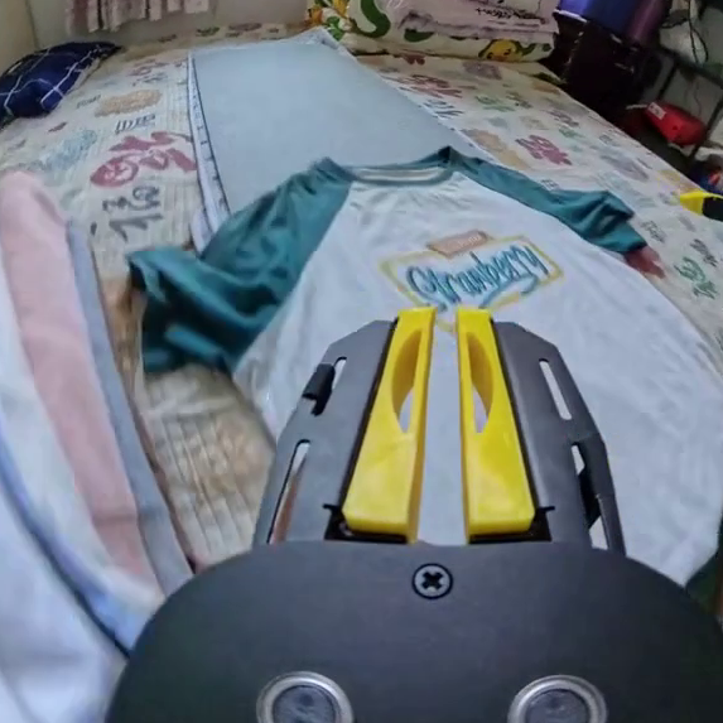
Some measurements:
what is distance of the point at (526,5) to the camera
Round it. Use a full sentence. The z-distance from the camera to the point at (526,5) is 91cm.
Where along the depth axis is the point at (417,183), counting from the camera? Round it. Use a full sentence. The distance from the camera to the point at (417,183) is 56cm.
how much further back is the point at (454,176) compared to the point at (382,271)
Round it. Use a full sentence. The distance from the camera to the point at (454,176) exceeds that to the point at (382,271) by 14cm.
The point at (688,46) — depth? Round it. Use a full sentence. The photo places the point at (688,46) at a depth of 90cm.
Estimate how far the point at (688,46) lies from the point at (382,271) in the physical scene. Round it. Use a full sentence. The Euclidean distance from the point at (382,271) to the point at (688,46) measures 256cm.
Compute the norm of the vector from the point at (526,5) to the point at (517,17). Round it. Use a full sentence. A straight line from the point at (526,5) to the point at (517,17) would be 7cm long.
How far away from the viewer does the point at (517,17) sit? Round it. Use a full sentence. The camera is separated from the point at (517,17) by 96cm.
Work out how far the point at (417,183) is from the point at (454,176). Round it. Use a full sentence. The distance of the point at (417,183) from the point at (454,176) is about 9cm.
